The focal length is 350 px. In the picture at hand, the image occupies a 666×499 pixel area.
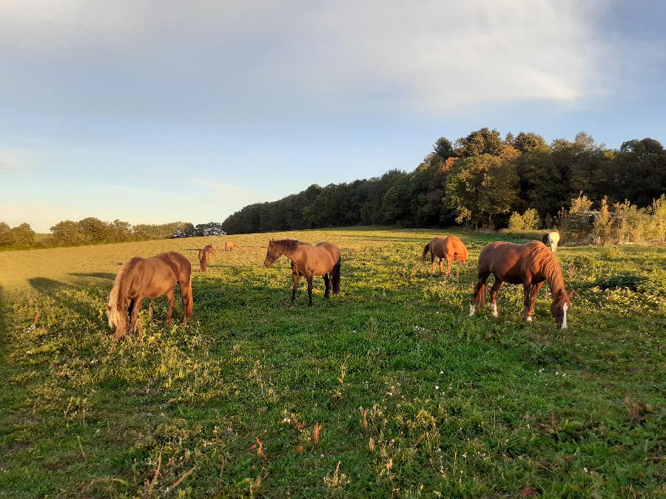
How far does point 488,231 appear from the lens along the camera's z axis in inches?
1550

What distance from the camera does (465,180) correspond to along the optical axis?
44.0 metres

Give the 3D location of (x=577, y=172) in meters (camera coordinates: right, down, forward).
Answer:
(29.39, -9.25, 41.53)

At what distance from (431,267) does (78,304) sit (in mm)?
14949

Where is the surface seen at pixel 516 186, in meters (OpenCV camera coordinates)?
(24.23, -8.29, 45.53)

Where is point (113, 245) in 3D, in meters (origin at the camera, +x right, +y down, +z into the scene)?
(-27.95, -0.47, 44.03)

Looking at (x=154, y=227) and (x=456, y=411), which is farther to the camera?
(x=154, y=227)

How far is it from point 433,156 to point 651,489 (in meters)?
70.4

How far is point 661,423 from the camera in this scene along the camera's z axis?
14.1 ft

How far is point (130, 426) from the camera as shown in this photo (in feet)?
17.0

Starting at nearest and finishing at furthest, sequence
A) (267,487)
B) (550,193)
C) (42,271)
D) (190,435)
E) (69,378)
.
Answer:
(267,487) < (190,435) < (69,378) < (42,271) < (550,193)

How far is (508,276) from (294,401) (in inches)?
260

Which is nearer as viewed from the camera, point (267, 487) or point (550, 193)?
point (267, 487)

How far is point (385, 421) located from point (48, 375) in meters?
7.08

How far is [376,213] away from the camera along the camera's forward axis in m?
68.9

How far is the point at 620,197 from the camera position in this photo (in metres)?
39.0

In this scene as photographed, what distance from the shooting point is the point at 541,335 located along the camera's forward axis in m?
7.79

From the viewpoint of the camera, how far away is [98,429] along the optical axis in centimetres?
509

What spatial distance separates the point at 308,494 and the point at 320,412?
1.51 meters

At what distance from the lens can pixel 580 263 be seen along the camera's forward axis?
1564 cm

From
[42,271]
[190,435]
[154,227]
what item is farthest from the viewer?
[154,227]

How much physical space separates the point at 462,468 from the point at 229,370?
15.3ft

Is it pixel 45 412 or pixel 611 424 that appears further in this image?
pixel 45 412
